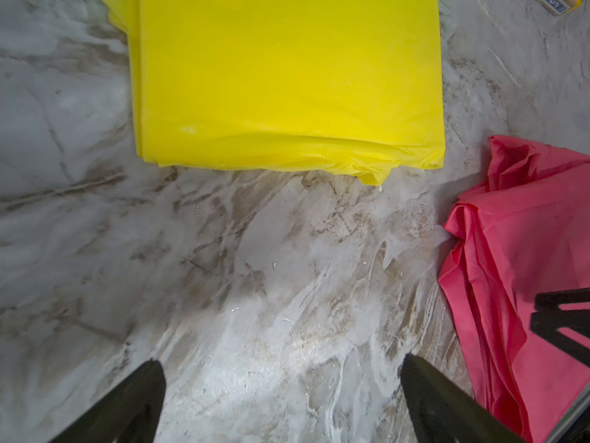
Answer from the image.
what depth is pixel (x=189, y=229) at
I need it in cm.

14.2cm

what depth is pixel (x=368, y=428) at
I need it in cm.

18.9cm

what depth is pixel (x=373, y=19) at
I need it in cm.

18.8cm

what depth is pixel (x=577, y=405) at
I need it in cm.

31.4cm

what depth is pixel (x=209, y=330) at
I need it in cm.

14.3cm

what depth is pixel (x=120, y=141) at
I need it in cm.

12.9cm

